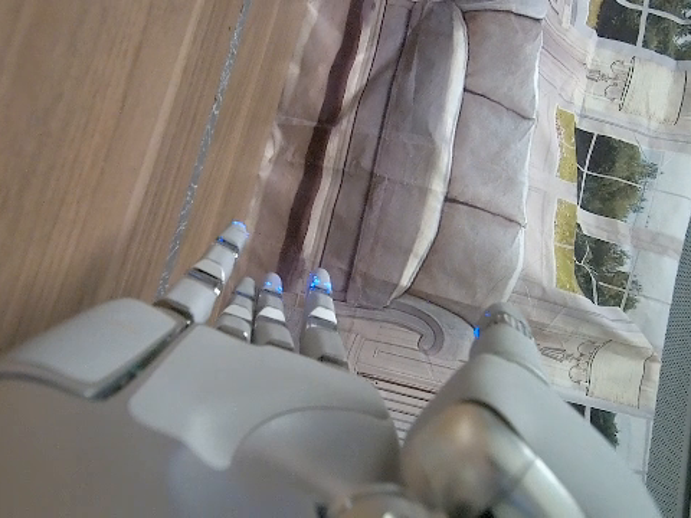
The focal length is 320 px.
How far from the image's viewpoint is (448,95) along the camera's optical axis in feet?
1.849

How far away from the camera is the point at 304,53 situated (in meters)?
0.581

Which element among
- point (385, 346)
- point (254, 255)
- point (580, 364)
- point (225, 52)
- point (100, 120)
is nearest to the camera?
point (100, 120)

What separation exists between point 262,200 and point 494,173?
1.291 ft

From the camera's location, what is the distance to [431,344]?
0.581 m

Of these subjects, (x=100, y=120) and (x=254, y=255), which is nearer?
(x=100, y=120)

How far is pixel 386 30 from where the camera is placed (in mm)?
618

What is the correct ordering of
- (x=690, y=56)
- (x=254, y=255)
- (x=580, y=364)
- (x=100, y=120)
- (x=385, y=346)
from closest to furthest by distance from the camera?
1. (x=100, y=120)
2. (x=254, y=255)
3. (x=385, y=346)
4. (x=580, y=364)
5. (x=690, y=56)

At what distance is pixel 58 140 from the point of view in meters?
0.120

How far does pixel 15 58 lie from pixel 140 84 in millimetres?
73

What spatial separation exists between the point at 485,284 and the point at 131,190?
1.663 ft

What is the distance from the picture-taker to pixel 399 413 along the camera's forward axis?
1.824 feet

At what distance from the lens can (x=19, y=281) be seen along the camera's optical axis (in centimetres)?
11.5

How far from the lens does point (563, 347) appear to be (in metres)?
0.624

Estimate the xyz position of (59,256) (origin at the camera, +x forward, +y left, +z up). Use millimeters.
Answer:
(134, 132, 1)

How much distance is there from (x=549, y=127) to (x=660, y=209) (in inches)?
10.90

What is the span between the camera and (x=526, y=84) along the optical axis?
611 millimetres

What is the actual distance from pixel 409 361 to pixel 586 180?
1.621ft

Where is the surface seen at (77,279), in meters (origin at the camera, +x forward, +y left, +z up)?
(0.149, 0.137, -0.010)

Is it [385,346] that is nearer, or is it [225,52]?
[225,52]

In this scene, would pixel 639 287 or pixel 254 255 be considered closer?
pixel 254 255

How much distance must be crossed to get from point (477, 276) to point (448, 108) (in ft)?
0.858

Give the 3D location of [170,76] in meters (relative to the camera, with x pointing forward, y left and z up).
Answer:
(0.193, 0.110, 0.105)
